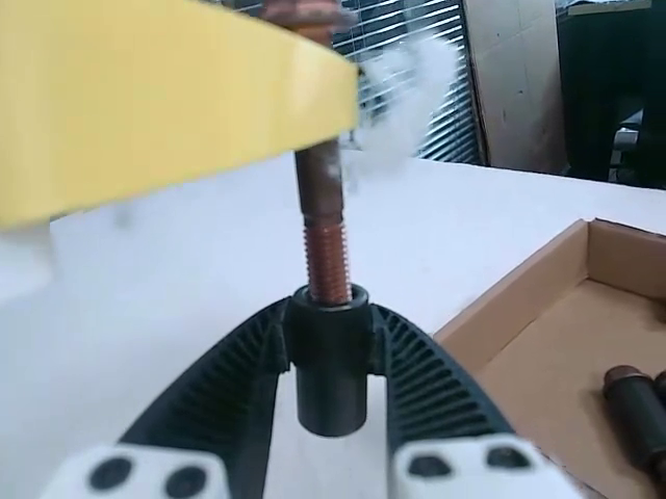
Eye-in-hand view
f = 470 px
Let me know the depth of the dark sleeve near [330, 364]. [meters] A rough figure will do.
about 0.12m
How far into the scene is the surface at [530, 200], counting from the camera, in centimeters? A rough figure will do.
about 43cm
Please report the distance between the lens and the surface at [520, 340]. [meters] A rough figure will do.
about 0.27m
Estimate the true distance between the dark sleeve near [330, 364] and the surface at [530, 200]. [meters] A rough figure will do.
about 0.36m
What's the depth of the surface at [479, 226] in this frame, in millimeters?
about 402mm
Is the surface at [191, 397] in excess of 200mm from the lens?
no
